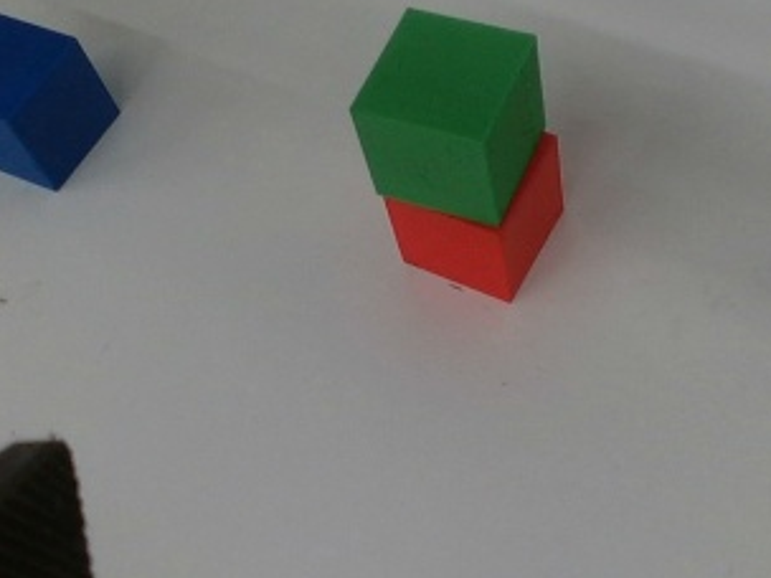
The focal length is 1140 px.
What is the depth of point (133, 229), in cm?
48.0
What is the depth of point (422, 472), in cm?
40.5
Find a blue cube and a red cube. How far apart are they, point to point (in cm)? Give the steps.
Blue cube: pixel (16, 92), depth ~ 46.9 cm
Red cube: pixel (478, 254), depth ~ 42.5 cm
Offset in the image plane ~ 19.8 cm
Depth offset = 46.9 - 42.5 = 4.4 cm
Distance = sqrt(offset in the image plane**2 + depth offset**2) = sqrt(19.8**2 + 4.4**2) = 20.3 cm
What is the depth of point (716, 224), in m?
0.447
